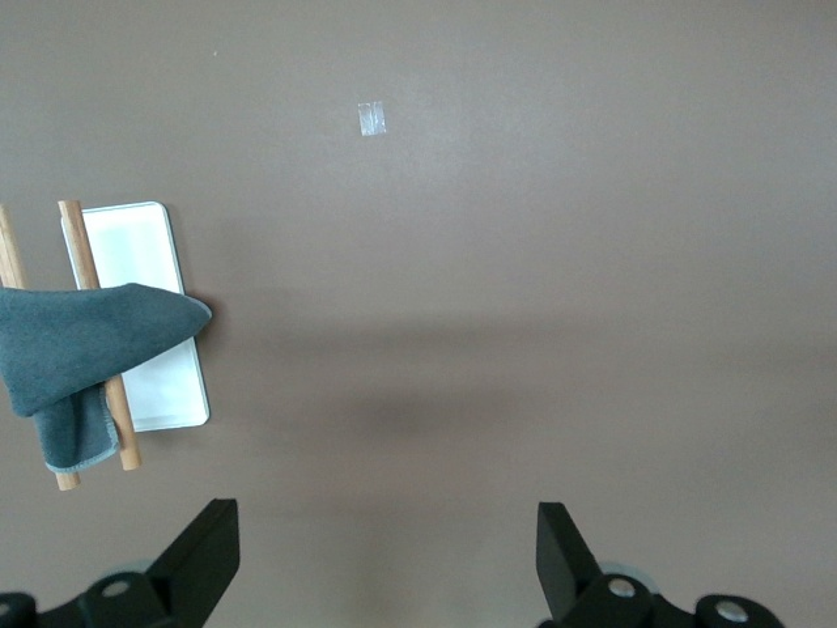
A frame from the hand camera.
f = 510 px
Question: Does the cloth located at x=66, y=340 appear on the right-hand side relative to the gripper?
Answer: No.

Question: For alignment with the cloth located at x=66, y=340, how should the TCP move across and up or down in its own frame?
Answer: The gripper should go 27.6 cm to the left and 2.4 cm up.

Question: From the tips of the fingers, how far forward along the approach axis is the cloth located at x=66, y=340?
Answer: Something like 24.1 cm.

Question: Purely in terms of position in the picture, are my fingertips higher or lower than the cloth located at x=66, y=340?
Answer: The fingertips are lower in the picture.

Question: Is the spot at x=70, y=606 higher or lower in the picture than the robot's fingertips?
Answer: In the picture, the spot at x=70, y=606 appears lower than the robot's fingertips.

